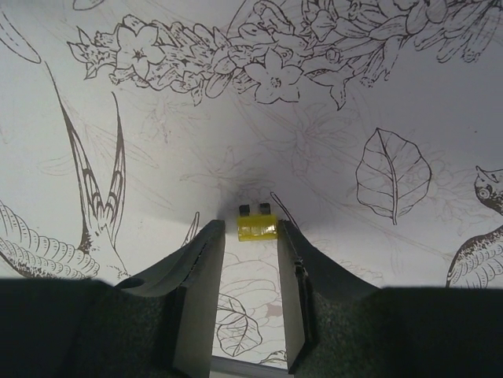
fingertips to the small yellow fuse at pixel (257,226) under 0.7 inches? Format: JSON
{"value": true}
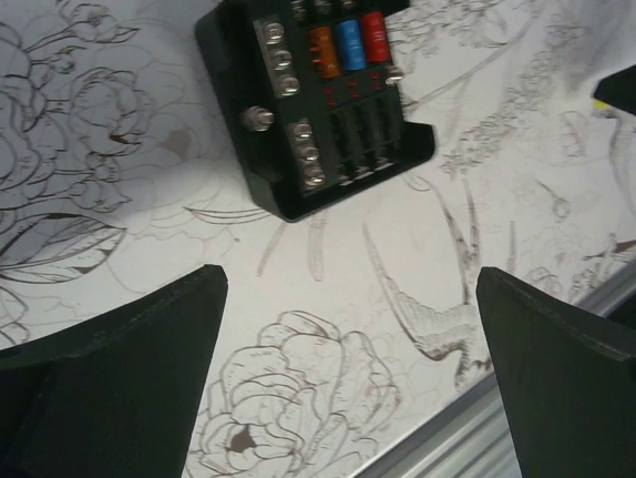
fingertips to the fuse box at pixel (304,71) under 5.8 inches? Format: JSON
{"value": true}
